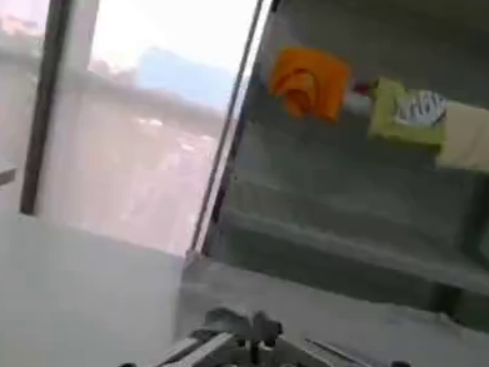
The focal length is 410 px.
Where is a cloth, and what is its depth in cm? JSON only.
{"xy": [309, 80], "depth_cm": 97.0}
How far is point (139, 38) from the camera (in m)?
1.517
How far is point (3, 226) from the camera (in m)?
0.463
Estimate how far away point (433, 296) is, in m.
1.525
